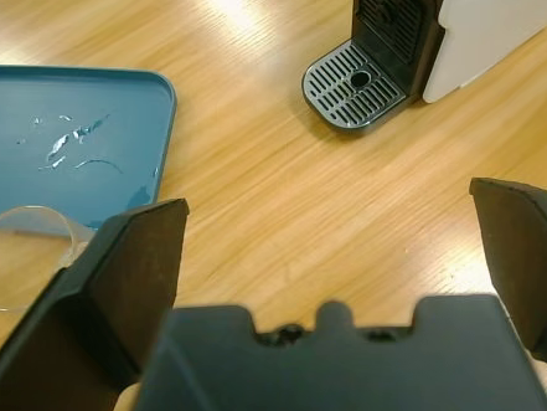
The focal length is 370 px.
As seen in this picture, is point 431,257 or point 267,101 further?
point 267,101

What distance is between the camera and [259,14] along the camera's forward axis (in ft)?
1.372

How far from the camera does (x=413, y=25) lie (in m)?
0.269

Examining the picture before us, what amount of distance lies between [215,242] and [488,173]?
25.8 cm

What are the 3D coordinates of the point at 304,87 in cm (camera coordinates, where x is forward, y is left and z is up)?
(35.0, -2.9, 11.0)

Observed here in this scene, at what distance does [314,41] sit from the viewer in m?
0.397

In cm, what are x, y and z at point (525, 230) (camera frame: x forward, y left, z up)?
(8.4, -6.2, -0.6)

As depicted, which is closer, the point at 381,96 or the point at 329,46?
the point at 381,96

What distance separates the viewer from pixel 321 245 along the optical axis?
32.0cm

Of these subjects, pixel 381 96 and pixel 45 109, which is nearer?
pixel 381 96

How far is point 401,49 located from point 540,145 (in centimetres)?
16.5

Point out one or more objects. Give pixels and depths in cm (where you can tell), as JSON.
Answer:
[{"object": "teal tray", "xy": [44, 143], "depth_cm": 39.2}, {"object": "clear glass", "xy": [25, 253]}]

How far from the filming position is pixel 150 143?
377 millimetres

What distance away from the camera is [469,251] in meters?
0.299

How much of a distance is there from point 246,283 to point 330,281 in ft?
0.237

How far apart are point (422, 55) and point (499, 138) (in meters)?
0.121

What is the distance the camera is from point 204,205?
1.146 ft

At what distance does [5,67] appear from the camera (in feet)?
1.374
